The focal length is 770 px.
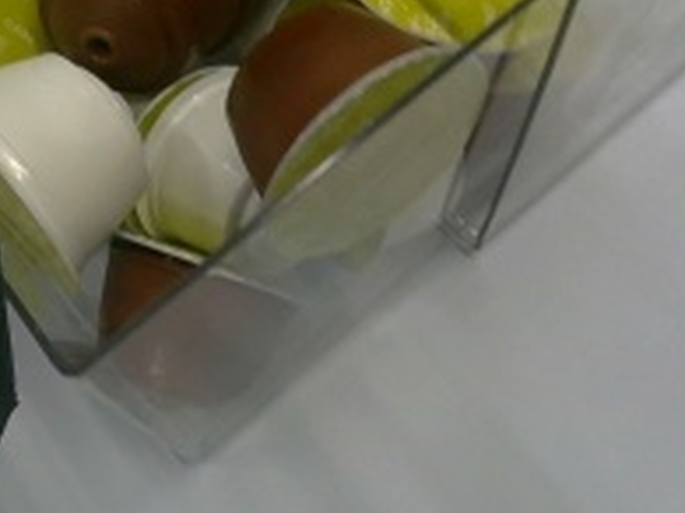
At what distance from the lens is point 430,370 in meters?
0.212

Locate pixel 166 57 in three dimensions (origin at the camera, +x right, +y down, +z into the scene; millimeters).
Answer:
(-41, -46, 171)

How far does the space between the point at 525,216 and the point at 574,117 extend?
4.1 centimetres

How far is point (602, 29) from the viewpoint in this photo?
16.1 cm

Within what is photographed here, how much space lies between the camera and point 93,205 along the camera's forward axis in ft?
0.495

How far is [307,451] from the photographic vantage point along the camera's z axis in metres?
0.201

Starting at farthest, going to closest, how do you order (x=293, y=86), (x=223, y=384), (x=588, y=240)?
(x=588, y=240)
(x=223, y=384)
(x=293, y=86)

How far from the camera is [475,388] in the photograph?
21.0cm

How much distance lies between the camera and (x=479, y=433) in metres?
0.205

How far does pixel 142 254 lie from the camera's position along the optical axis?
0.169 meters

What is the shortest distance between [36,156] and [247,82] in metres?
0.043

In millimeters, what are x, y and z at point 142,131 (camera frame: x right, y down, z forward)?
(-48, -30, 179)

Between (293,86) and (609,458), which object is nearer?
(293,86)

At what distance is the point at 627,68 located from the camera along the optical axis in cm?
20.4

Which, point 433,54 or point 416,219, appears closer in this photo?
point 433,54

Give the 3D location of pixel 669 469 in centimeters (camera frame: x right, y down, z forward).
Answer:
(8.2, 5.4, 20.3)

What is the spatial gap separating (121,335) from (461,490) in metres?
0.118

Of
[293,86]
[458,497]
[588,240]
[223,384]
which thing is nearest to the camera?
[293,86]

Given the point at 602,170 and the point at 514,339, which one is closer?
the point at 514,339

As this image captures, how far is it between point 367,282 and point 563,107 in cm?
6.4

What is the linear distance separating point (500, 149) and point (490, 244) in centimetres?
5.1

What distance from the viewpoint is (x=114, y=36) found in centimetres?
16.3
